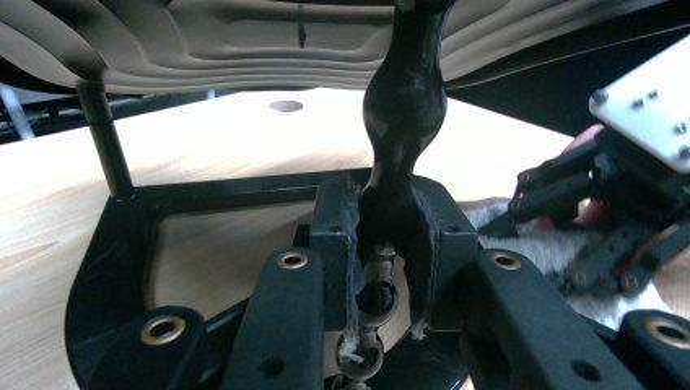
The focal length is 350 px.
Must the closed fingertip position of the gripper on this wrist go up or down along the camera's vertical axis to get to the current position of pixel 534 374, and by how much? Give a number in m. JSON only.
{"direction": "down", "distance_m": 0.018}

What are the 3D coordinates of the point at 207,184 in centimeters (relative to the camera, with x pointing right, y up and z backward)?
(-12.2, 1.0, -31.3)

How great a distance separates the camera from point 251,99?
0.524 meters

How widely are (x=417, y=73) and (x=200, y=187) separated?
0.906 ft

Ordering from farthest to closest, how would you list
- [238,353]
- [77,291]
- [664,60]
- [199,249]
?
[199,249] > [77,291] > [664,60] > [238,353]

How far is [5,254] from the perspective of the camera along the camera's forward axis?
241 millimetres

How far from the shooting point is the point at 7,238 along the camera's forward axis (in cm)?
25.4

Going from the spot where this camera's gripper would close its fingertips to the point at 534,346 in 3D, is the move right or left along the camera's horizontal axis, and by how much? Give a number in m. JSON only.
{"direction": "right", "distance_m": 0.019}

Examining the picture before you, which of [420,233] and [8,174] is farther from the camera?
[8,174]

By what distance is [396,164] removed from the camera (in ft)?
0.266

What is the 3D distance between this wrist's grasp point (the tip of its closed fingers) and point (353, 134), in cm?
34.9

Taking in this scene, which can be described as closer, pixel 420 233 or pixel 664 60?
pixel 420 233

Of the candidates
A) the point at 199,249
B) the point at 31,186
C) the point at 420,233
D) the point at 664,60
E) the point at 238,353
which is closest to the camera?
the point at 238,353

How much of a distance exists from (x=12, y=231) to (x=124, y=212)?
7.8cm

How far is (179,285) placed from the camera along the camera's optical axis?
9.15 inches

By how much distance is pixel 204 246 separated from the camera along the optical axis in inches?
10.42

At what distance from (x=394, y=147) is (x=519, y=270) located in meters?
0.036

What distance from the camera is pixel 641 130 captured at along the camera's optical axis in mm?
159

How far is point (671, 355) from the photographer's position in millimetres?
53

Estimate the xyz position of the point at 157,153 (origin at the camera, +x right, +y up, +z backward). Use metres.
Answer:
(-0.199, 0.045, -0.372)

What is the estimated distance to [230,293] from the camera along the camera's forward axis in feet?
0.755

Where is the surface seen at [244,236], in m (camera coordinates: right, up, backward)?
(-0.079, -0.032, -0.277)

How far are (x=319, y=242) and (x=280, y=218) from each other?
0.227m

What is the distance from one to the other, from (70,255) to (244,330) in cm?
25.9

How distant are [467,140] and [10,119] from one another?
178.7 centimetres

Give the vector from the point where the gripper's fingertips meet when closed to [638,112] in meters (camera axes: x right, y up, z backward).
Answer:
(0.127, 0.046, -0.049)

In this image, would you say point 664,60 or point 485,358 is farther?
point 664,60
